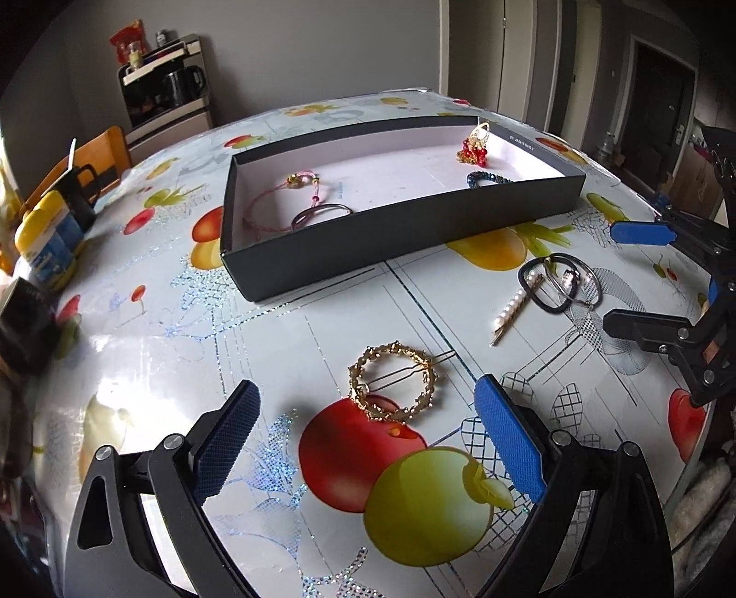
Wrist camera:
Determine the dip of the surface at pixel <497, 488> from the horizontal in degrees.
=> 0
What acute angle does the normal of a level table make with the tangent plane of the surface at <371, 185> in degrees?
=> 90
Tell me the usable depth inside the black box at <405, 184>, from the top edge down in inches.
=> 1.5
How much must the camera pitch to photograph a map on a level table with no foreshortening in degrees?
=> 39
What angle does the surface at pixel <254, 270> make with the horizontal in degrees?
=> 87
